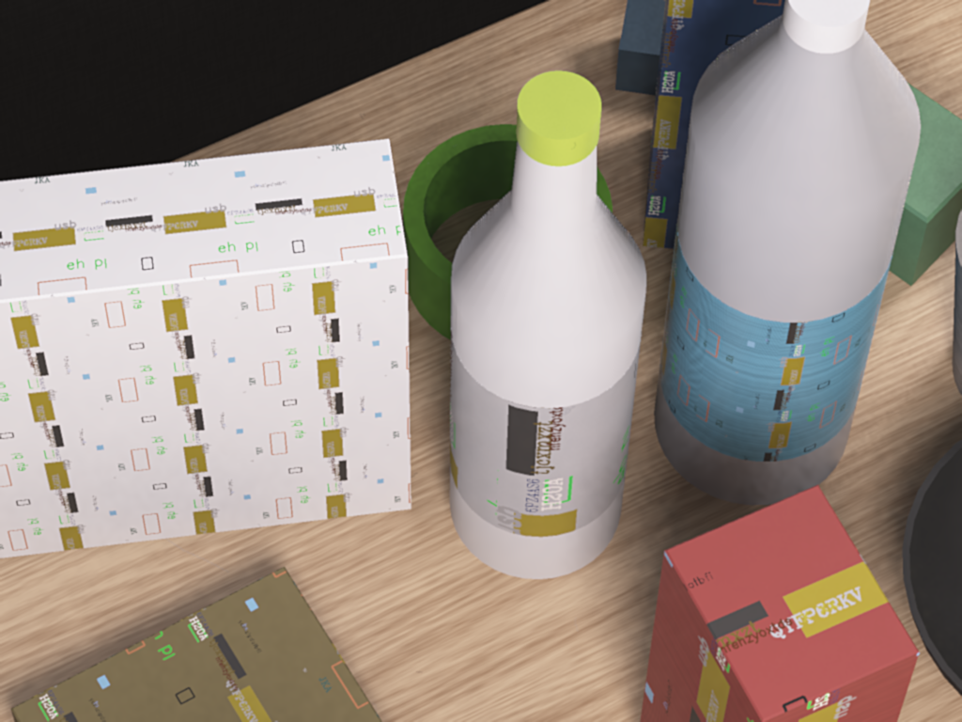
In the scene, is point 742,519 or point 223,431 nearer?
point 742,519

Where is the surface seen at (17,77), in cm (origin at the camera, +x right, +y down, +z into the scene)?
(-27.9, -17.0, 182.7)

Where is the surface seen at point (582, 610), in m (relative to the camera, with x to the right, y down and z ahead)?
(0.044, 0.108, 1.315)

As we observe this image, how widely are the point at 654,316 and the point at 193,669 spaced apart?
0.916 ft

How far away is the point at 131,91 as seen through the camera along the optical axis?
189.6 cm

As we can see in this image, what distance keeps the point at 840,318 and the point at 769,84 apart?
0.430 feet

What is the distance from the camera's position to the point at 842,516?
1.34 metres

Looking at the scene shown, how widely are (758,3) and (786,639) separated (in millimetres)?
285

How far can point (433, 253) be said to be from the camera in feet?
4.43

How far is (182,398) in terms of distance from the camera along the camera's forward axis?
122.8 cm

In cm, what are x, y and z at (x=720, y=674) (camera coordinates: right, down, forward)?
(8.8, 11.5, 111.8)

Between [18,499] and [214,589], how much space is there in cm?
9.7

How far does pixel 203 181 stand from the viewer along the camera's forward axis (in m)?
1.18

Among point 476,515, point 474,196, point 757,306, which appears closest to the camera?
point 757,306

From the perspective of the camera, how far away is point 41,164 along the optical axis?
190.9 centimetres

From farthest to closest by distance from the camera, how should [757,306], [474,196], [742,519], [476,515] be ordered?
[474,196]
[476,515]
[757,306]
[742,519]

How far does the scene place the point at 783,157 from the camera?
113.2 centimetres

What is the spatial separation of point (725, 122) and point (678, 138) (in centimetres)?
19.0

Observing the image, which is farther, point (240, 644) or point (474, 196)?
point (474, 196)

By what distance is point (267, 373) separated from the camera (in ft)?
4.01

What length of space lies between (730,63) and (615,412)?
0.16 metres

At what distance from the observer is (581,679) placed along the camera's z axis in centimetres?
129.8
